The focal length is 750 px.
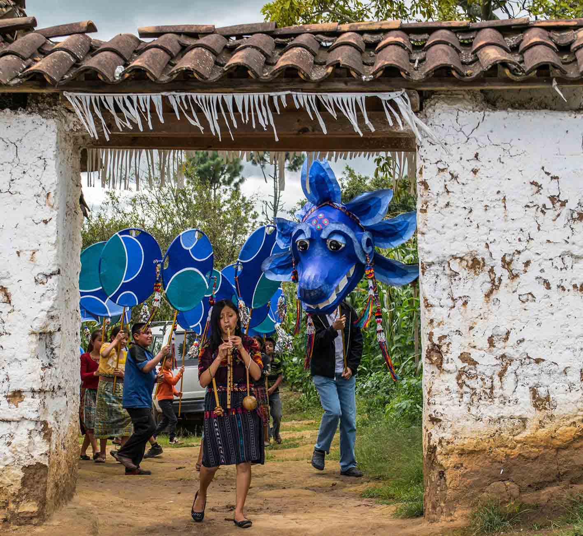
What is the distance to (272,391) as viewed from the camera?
9.53 metres

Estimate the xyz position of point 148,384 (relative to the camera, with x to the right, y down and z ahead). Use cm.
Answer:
(-145, 118, 757)

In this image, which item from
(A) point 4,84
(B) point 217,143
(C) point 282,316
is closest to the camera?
(A) point 4,84

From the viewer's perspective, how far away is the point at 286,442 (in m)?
9.74

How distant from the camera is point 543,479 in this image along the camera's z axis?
15.4 feet

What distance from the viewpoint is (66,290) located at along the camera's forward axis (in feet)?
17.1

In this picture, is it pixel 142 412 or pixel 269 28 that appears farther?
pixel 142 412

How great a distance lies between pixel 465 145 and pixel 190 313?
3.55m

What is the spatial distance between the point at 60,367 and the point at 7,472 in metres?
0.75

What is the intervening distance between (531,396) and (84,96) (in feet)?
11.3

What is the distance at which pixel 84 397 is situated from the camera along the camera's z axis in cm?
861

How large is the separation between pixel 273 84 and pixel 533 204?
183 centimetres

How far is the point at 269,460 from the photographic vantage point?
848 cm

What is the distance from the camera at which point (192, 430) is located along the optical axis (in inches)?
459

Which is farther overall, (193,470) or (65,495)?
(193,470)

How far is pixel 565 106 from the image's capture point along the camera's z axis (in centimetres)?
490

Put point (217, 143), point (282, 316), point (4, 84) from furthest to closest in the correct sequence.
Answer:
point (282, 316)
point (217, 143)
point (4, 84)

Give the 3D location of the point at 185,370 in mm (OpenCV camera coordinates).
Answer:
(-1534, 1490, 10812)

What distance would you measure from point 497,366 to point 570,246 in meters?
0.90

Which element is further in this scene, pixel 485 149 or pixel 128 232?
pixel 128 232

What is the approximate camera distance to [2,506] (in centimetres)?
481

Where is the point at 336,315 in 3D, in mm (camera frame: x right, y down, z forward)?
(415, 436, 6891)

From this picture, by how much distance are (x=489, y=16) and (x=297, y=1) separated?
9.79 ft
